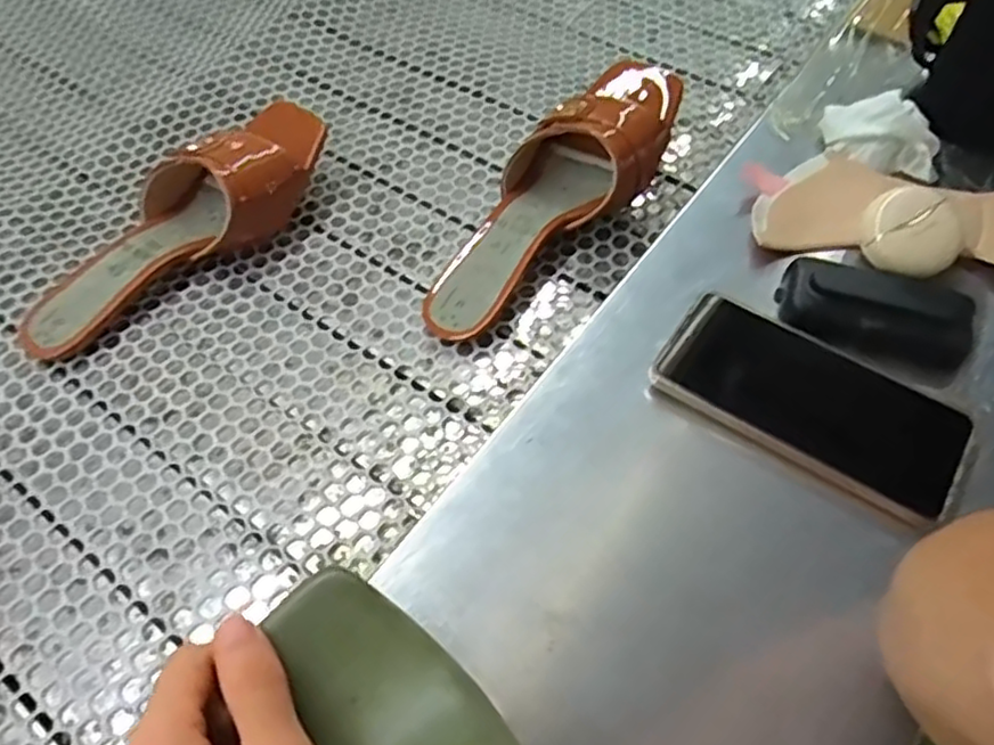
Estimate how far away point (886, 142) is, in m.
0.485
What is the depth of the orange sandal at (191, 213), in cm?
51.7
